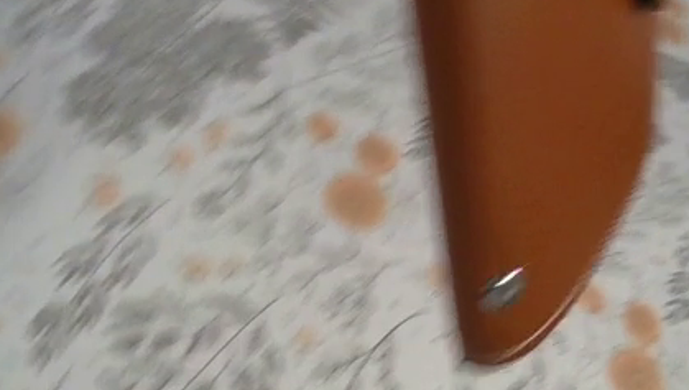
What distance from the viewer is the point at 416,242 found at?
0.43m

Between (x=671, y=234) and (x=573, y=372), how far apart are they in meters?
0.15

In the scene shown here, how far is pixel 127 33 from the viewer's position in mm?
446

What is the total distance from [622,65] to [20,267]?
0.31 m

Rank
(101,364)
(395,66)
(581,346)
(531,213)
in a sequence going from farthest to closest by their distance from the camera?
1. (395,66)
2. (581,346)
3. (101,364)
4. (531,213)

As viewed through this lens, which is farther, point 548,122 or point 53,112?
point 53,112

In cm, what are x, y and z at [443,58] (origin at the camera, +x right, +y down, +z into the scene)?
(1.3, -1.8, 9.3)

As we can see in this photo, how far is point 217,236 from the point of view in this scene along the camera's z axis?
0.39 meters

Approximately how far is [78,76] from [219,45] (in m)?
0.09

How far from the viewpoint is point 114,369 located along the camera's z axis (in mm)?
338

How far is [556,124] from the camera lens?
0.11 metres

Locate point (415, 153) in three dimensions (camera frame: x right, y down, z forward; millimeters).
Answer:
(47, -27, 465)

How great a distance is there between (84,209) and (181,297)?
6.9 centimetres

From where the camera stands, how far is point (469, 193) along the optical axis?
101 millimetres

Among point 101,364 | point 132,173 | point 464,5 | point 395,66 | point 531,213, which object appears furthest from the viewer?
point 395,66

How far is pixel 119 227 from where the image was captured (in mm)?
377

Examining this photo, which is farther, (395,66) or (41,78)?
(395,66)

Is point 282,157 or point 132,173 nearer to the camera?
point 132,173

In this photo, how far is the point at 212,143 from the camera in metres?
0.42

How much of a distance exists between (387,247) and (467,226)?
1.044ft

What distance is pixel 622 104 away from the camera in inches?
4.96

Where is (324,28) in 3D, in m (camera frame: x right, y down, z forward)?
(-0.013, -0.115, 0.501)

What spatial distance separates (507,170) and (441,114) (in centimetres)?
1.4
